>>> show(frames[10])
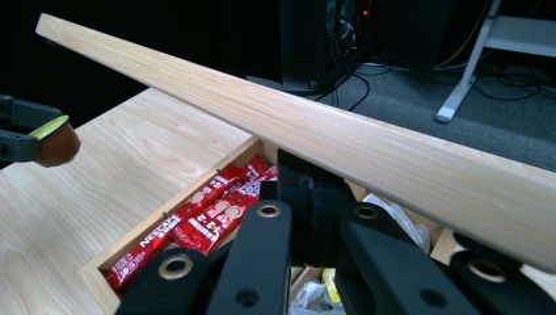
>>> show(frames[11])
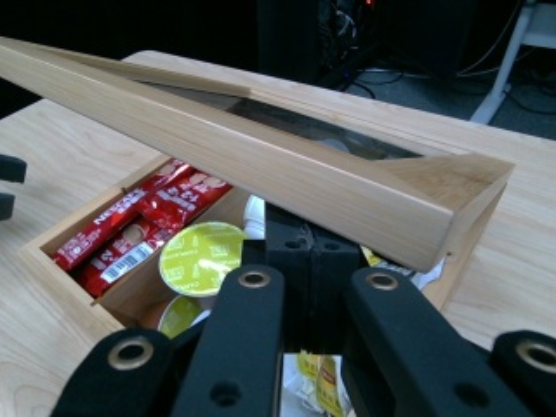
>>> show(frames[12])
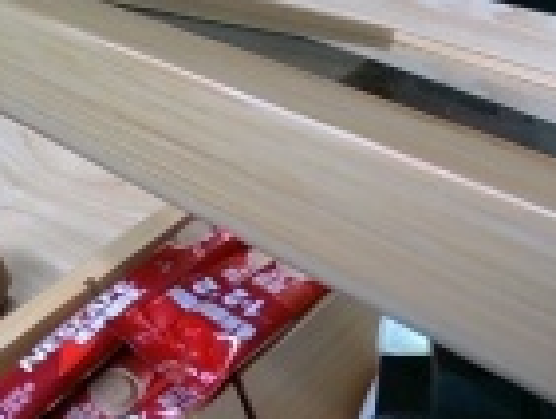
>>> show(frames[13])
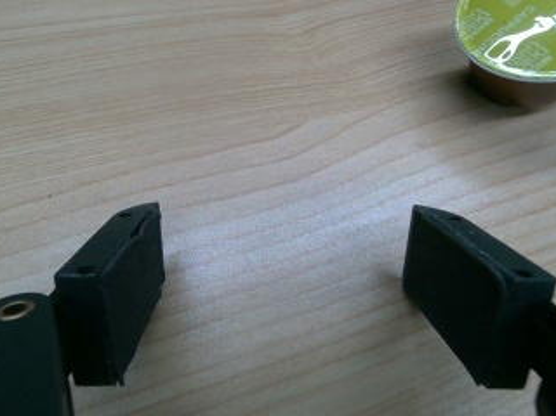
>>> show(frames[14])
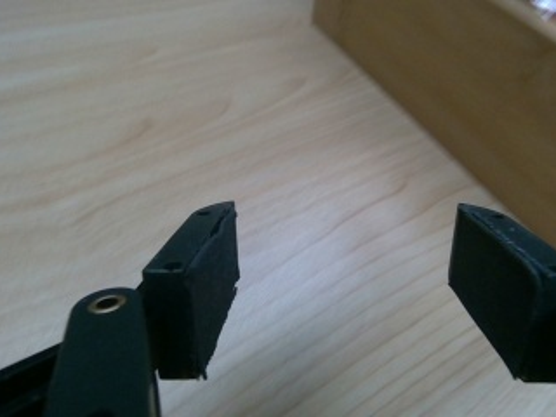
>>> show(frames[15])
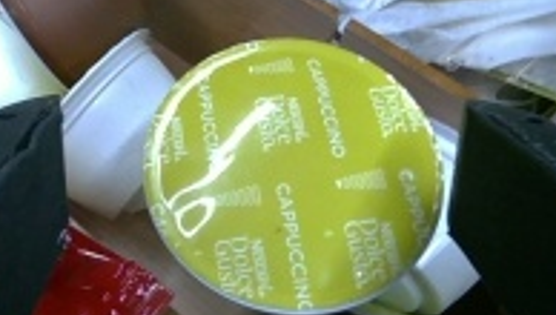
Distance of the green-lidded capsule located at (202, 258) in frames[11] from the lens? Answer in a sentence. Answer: The green-lidded capsule located at (202, 258) in frames[11] sits 8.2 in from the camera.
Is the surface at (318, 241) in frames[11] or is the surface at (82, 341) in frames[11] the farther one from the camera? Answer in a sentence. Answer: Given the surface at (318, 241) in frames[11] and the surface at (82, 341) in frames[11], the farther one from the lens is the surface at (82, 341) in frames[11].
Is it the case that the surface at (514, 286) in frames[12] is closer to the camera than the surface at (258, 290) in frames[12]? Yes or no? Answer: Yes.
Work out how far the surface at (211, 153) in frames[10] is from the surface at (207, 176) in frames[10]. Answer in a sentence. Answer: The actual distance between the surface at (211, 153) in frames[10] and the surface at (207, 176) in frames[10] is close to 5.8 in.
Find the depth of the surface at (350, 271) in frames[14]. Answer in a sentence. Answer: The depth of the surface at (350, 271) in frames[14] is 6.0 in.
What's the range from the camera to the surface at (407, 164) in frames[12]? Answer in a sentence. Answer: The surface at (407, 164) in frames[12] has a depth from the camera of 2.9 in.
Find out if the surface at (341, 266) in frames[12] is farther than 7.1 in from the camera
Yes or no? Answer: No.
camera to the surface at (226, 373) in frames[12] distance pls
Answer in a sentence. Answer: In camera coordinates, the surface at (226, 373) in frames[12] has a depth of 8.9 in.
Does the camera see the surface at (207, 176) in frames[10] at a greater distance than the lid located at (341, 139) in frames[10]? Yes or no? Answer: Yes.
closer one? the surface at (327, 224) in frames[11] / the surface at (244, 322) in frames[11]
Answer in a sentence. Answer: Between the surface at (327, 224) in frames[11] and the surface at (244, 322) in frames[11], the lens is nearest to the surface at (244, 322) in frames[11].
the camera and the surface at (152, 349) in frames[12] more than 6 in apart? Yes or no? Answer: Yes.
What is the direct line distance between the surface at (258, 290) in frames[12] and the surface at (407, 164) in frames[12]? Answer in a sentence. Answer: In the real scene, the surface at (258, 290) in frames[12] and the surface at (407, 164) in frames[12] are separated by 6.9 in, point to point.
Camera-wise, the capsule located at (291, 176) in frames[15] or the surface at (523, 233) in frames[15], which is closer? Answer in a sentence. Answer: Depth-wise, of the capsule located at (291, 176) in frames[15] and the surface at (523, 233) in frames[15], the nearer is the surface at (523, 233) in frames[15].
